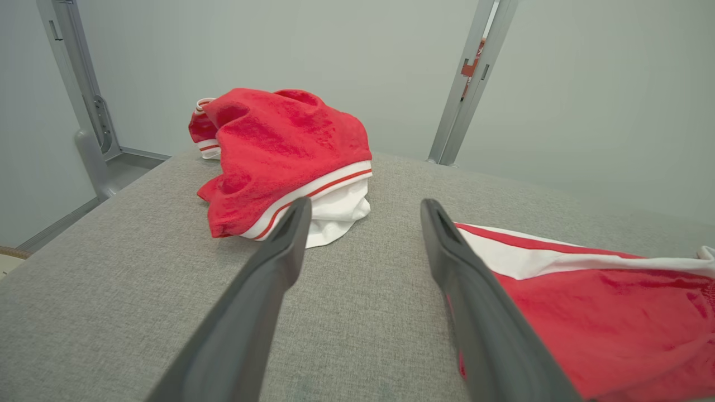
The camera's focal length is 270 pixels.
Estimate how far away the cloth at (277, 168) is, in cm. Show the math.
Physical span ≈ 14.2 cm
Opposite edges: (222, 167), (371, 170)
Span in the image = √((371 − 222)² + (170 − 167)²) = 149 px
Depth = focal length × physical span / span in the image = 270 × 14.2 / 149 = 25.7 cm
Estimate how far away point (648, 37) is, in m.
0.550
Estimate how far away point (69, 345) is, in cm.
15.9
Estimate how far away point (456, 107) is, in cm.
68.4
